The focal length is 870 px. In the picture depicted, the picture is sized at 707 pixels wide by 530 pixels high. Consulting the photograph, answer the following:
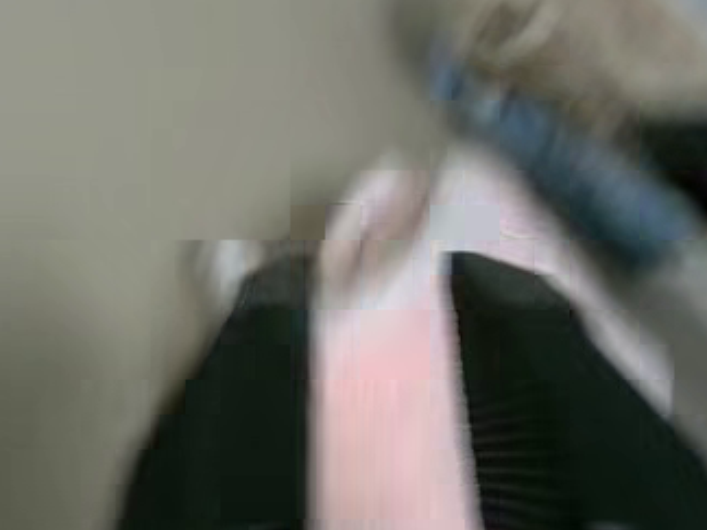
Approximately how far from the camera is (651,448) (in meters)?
0.07

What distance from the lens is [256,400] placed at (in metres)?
0.07

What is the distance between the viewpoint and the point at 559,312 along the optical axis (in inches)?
3.28

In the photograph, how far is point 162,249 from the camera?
0.22 meters

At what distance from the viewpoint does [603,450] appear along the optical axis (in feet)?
0.22

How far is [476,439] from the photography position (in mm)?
84

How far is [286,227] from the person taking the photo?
0.836ft

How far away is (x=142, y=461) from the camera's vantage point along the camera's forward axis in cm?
6.8
